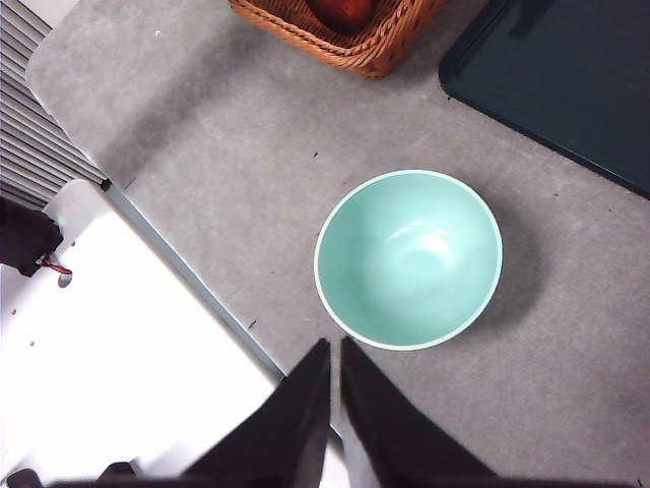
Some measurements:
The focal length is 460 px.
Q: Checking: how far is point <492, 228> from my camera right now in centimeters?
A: 29.1
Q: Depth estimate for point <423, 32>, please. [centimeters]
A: 40.9
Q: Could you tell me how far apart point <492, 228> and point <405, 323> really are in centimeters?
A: 8.7
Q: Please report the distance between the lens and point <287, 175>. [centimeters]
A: 41.1
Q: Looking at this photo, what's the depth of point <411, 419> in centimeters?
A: 8.1
